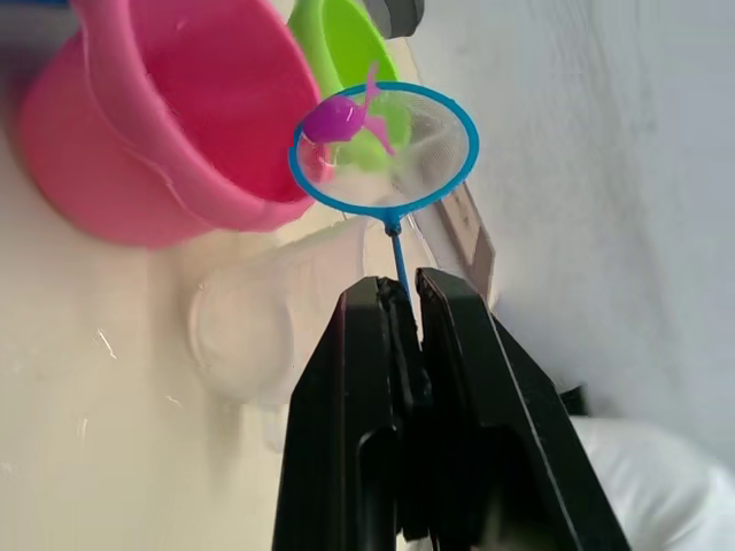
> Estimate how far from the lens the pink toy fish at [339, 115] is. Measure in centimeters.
18.4 cm
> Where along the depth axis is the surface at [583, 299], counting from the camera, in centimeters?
78.8 cm
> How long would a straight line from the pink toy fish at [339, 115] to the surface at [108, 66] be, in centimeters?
8.4 cm
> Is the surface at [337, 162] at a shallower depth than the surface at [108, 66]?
no
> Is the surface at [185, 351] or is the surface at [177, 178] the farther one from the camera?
the surface at [185, 351]
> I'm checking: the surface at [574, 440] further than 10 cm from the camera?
no
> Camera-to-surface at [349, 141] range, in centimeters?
18.2 cm
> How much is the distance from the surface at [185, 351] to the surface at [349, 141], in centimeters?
13.9 cm
